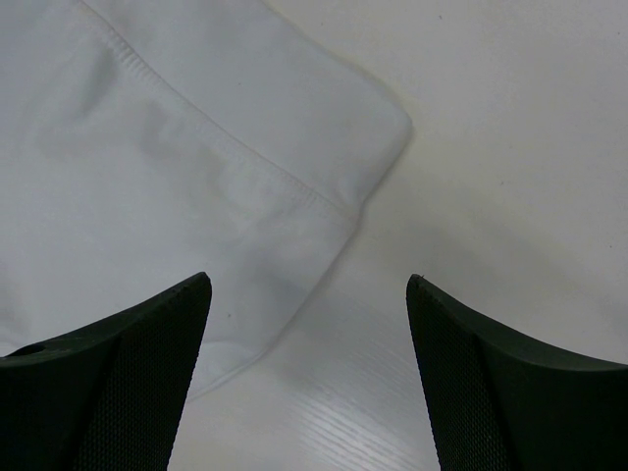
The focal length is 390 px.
gripper approach distance the white fabric at (x=183, y=137)	9.6 cm.
the white fabric at (x=183, y=137) left-right offset from the jaws	Left: 7.2 cm.
